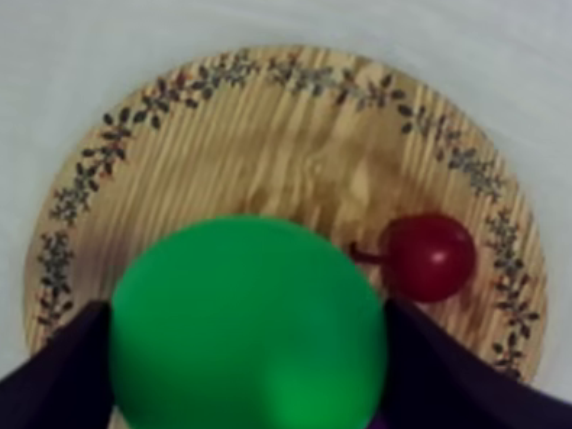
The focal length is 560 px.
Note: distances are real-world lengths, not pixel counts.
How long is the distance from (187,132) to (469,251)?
0.178 metres

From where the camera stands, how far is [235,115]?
0.332 m

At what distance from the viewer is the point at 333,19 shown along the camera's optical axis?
1.114ft

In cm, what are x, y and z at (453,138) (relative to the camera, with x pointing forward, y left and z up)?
(32.9, -10.3, 4.6)

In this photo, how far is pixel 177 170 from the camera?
33.3cm

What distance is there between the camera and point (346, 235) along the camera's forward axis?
13.29 inches

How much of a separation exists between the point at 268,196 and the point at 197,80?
0.082 meters

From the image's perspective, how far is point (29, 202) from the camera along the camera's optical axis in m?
0.338

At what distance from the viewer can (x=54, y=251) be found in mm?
326

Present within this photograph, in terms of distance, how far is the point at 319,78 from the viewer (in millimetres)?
330

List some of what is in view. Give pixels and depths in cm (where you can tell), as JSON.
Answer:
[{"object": "board", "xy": [290, 144], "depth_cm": 33.5}, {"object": "pear", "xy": [246, 341]}]

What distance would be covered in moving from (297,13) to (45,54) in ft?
0.555

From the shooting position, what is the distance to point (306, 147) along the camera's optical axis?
33.5 cm

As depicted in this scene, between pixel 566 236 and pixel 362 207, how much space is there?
5.57 inches

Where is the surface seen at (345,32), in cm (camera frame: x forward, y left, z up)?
(34.0, -3.9, 11.4)
